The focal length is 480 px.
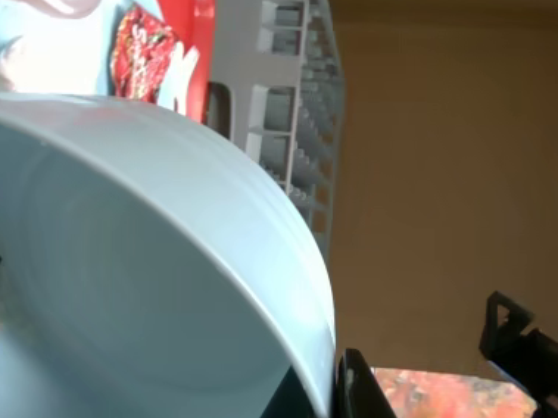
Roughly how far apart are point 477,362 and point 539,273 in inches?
9.48

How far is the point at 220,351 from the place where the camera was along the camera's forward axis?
0.135 meters

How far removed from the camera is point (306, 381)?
0.070 meters

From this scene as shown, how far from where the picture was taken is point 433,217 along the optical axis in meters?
1.036

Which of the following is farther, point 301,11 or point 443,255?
point 443,255

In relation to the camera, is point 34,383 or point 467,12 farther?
point 467,12

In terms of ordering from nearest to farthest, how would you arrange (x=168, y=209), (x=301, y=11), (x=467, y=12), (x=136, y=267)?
(x=168, y=209) < (x=136, y=267) < (x=301, y=11) < (x=467, y=12)

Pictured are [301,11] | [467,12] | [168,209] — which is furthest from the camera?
[467,12]

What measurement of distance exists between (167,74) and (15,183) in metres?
0.288

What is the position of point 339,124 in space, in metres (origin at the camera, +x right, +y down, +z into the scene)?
(0.130, -0.180, 1.005)

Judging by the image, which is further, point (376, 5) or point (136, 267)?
point (376, 5)

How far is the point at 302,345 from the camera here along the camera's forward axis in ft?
0.238

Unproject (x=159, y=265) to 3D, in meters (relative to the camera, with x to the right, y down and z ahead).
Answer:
(-0.031, 0.015, 0.133)

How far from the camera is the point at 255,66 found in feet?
1.690

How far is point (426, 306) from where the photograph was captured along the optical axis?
3.406 ft

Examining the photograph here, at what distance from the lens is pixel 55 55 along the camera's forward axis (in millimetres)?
287

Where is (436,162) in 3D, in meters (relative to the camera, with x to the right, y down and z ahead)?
(0.353, -0.104, 1.036)

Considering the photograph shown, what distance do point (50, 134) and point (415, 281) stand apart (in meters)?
1.044

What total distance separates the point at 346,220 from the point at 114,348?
946mm

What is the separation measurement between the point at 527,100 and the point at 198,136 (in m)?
1.092

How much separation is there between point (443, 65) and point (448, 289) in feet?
1.647

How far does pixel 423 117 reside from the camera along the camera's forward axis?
1042 mm

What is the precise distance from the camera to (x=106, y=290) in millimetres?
141
